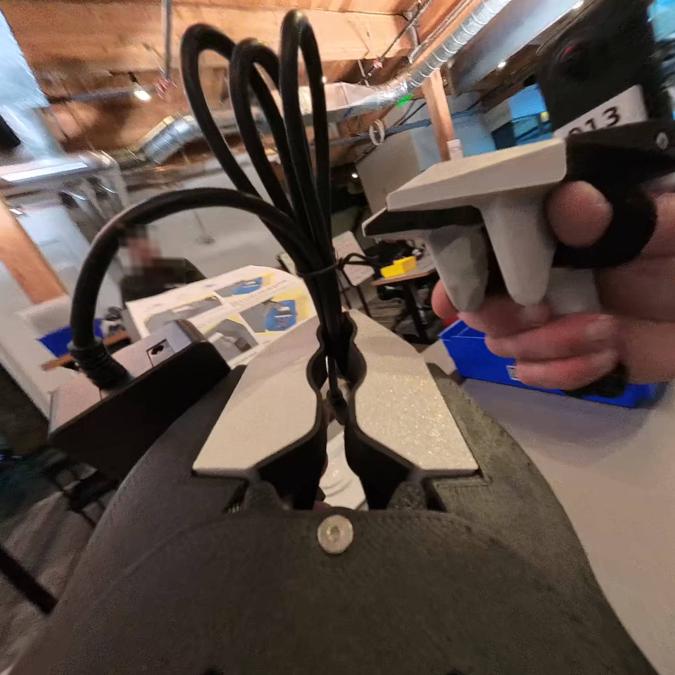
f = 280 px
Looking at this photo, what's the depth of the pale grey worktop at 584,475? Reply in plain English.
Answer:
The distance from the camera to the pale grey worktop at 584,475 is 32 cm.
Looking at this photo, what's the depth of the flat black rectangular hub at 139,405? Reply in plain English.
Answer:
The distance from the camera to the flat black rectangular hub at 139,405 is 8 cm.
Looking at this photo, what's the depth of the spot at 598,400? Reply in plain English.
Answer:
The distance from the camera to the spot at 598,400 is 40 cm.
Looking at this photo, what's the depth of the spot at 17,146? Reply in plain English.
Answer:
The distance from the camera to the spot at 17,146 is 231 cm.
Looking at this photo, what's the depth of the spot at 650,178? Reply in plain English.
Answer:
The distance from the camera to the spot at 650,178 is 11 cm.
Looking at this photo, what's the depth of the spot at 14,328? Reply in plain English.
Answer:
The distance from the camera to the spot at 14,328 is 284 cm.
